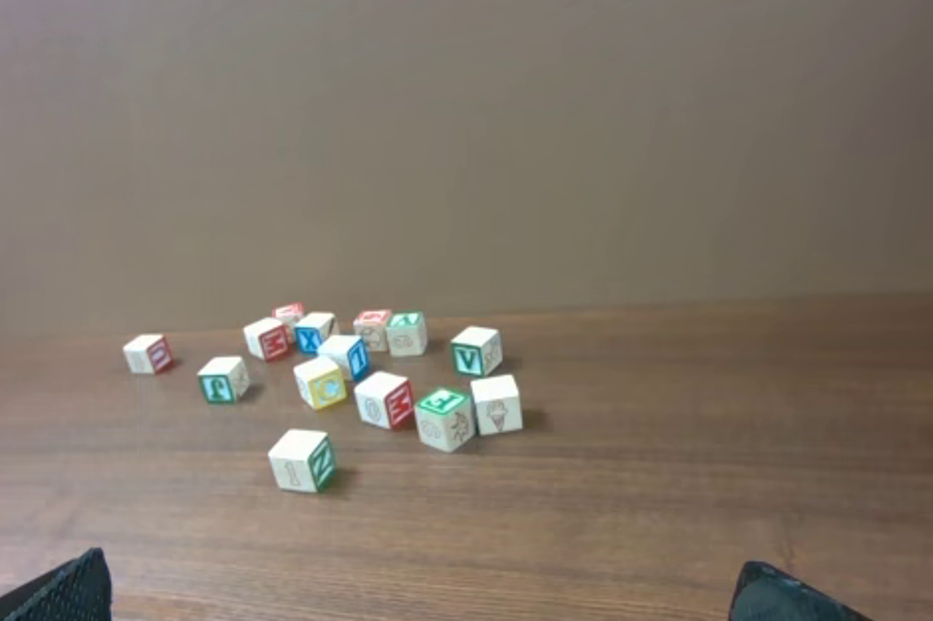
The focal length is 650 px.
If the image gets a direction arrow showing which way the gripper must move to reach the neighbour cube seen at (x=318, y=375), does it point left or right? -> left
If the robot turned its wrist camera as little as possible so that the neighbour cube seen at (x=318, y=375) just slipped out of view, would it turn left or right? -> right
